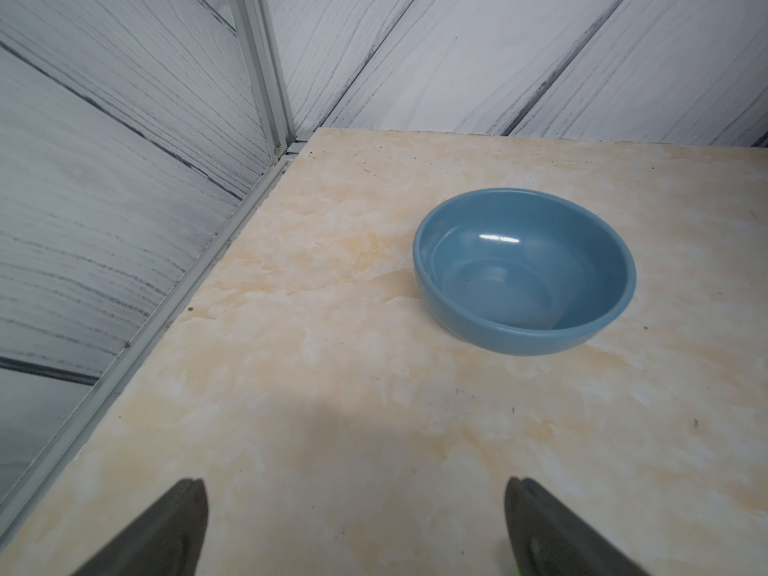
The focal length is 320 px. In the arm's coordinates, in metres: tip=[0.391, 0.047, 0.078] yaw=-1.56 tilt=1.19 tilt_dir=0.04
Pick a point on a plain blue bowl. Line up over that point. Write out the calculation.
Plain blue bowl: pixel (522, 269)
Where the gripper would land: (350, 518)
Offset right in the image: about 0.120 m
Offset up in the image: about 0.129 m
Image right, in the arm's axes = (cos(yaw), sin(yaw)) = (cos(-1.56), sin(-1.56)) = (0.011, -1.000)
Image up, in the arm's axes = (-sin(yaw), cos(yaw)) = (1.000, 0.011)
Move = offset right * image right + offset up * image up = 0.120 * (0.011, -1.000) + 0.129 * (1.000, 0.011) = (0.130, -0.119) m
Goal = tip + move = (0.391, 0.047) + (0.130, -0.119) = (0.521, -0.072) m
Distance to move = sqrt(0.130^2 + (-0.119)^2) = 0.176 m
Lined up before the move (within 0.02 m)? 0.176 >= 0.02, so no
